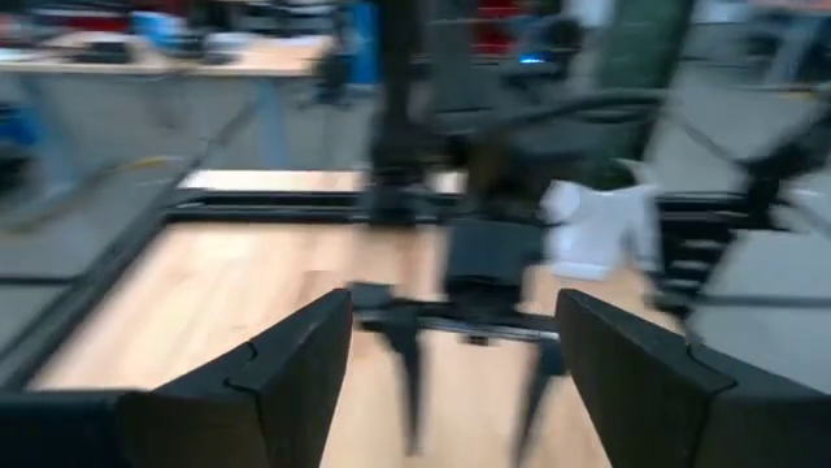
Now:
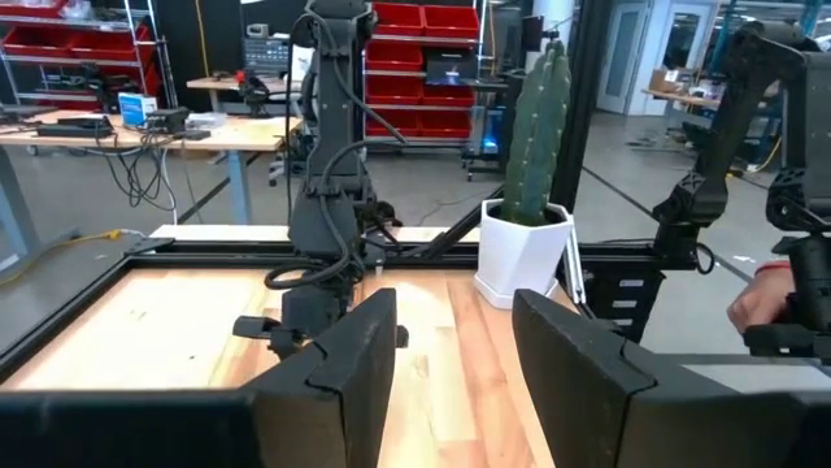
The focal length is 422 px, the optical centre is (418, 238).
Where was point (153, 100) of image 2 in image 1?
[176, 21]
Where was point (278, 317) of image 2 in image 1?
[323, 282]
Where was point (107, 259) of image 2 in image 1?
[149, 187]
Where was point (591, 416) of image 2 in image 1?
on the gripper
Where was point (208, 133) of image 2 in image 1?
[235, 56]
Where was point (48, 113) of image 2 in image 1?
[72, 35]
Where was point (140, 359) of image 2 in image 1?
[188, 328]
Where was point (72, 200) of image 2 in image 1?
[108, 127]
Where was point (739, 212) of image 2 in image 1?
hidden
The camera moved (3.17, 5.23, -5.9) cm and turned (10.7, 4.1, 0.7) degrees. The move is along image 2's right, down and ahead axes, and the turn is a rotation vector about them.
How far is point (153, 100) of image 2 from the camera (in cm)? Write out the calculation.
Same point in image 1: (176, 21)
Lens distortion: small
With the camera's turn undone = (176, 21) rotated by (-10.7, -4.1, -0.7) degrees = (152, 109)
Shift in y = 109 - 100 = 9 px, too small to triangulate
Estimated depth ≈ 209.3 cm
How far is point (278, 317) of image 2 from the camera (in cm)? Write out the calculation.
Same point in image 1: (323, 282)
Lens distortion: small
With the camera's turn undone = (323, 282) rotated by (-10.7, -4.1, -0.7) degrees = (287, 367)
Shift in y = 367 - 317 = 50 px
Pixels from centre = 367 - 238 = 129 px
Depth = (focal length · move down - pixels from centre · move ahead) / shift = (422 · 5.23 - 129 · (-5.9)) / 50 = (2207.06 - (-761.1)) / 50 = 2968.16 / 50 = 59.4 cm
